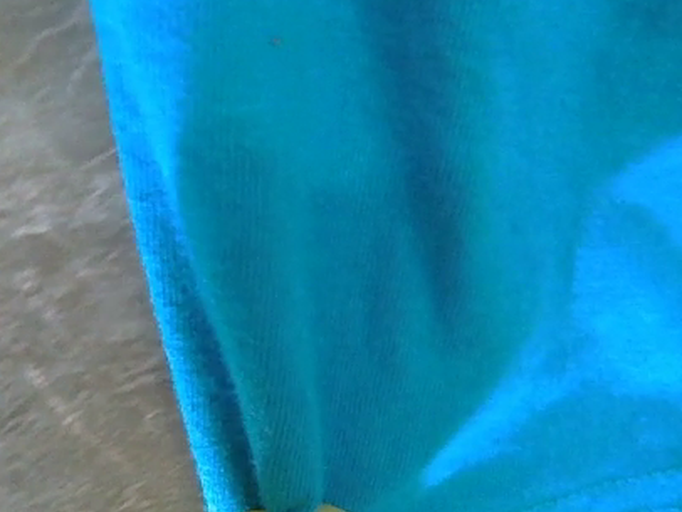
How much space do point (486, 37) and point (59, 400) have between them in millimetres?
66

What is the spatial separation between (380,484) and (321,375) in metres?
0.021

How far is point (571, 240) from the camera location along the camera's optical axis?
0.096 m

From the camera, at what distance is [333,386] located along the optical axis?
87mm

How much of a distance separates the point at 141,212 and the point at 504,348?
0.176ft

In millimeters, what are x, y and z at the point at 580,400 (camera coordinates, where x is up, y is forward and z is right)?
(-23, 106, 38)

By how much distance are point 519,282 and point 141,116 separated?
0.178 ft

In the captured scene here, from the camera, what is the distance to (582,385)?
105 millimetres

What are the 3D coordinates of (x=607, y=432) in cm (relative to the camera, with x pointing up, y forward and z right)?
(-2.9, 11.0, 4.3)

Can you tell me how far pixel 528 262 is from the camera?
0.092 meters

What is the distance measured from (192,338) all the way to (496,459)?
5.4 cm

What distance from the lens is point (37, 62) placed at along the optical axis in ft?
0.210

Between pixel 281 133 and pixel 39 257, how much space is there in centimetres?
3.0

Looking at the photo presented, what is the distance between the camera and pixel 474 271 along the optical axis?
8.9 cm

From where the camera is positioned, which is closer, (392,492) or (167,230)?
(167,230)

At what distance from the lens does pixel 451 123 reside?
8.1 centimetres

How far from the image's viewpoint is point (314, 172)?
0.079 metres

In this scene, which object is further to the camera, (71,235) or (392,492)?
(392,492)

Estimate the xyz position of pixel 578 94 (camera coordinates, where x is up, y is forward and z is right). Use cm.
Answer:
(2.1, 8.9, 3.0)

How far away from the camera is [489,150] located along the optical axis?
0.276 feet

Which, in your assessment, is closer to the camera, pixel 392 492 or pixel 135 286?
pixel 135 286
